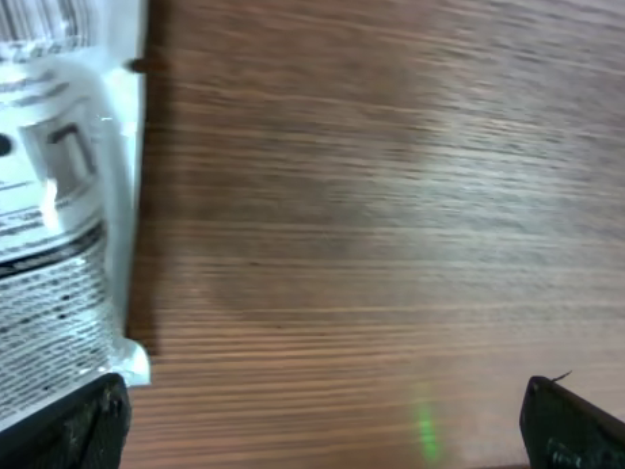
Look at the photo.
The camera sees point 528,347 at a depth of 6.8 inches.
The camera's distance to point 193,443 is greater than its distance to point 301,161 by 4.3 inches.
Point 183,305 sits 5.0 inches from the camera.
Point 500,232 lies at roughly 4.7 inches from the camera.
Point 610,100 lies at a distance from point 301,161 of about 2.7 inches.
The direct distance between point 193,443 and point 500,232 works out to 6.6 inches.
The range from the camera to point 610,100 is 3.6 inches.
